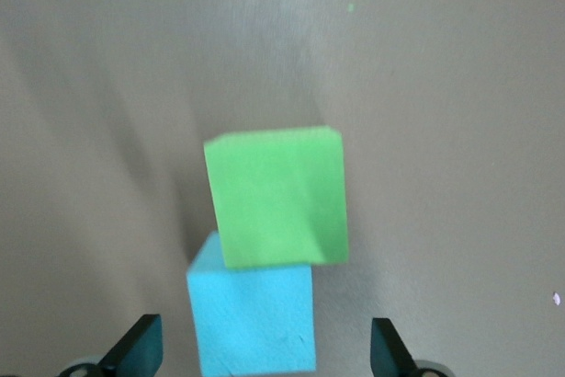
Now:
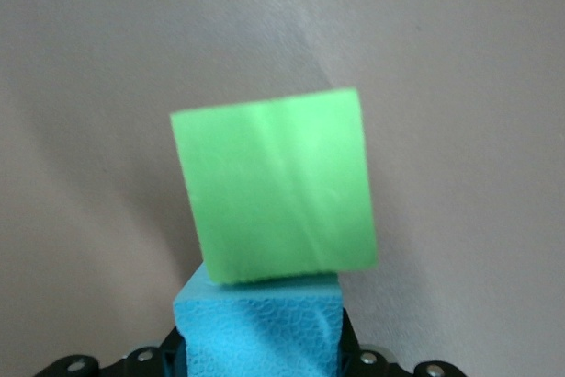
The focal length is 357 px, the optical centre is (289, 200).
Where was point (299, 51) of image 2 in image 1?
[297, 84]
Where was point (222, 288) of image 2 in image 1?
[233, 269]
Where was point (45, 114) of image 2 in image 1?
[82, 120]
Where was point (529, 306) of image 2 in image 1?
[461, 291]
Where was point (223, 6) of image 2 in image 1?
[238, 43]
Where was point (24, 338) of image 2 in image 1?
[55, 303]
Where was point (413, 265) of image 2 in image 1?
[376, 256]
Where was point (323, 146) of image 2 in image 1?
[315, 175]
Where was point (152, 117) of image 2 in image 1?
[173, 128]
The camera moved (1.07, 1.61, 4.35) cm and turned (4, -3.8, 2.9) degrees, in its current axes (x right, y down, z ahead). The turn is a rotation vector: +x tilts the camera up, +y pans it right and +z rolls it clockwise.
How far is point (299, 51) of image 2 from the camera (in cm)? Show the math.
Match in image 1: (297, 84)
Lens distortion: small
Without the rotation = (297, 84) rotated by (-4, 3.8, -2.9) degrees = (315, 110)
Disparity in y = 110 - 51 = 59 px
Pixels from centre = 110 - 200 = -90 px
Depth = (focal length * move down - pixels from centre * move ahead) / disparity = (357 * 1.61 - (-90) * 4.35) / 59 = (574.77 - (-391.5)) / 59 = 966.27 / 59 = 16.4 cm
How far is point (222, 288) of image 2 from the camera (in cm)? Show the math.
Match in image 1: (233, 269)
Lens distortion: small
Without the rotation = (233, 269) rotated by (-4, 3.8, -2.9) degrees = (261, 297)
Disparity in x = 261 - 222 = 39 px
Pixels from centre = 261 - 289 = -28 px
Depth = (focal length * move right - pixels from centre * move ahead) / disparity = (357 * 1.07 - (-28) * 4.35) / 39 = (381.99 - (-121.8)) / 39 = 503.79 / 39 = 12.9 cm
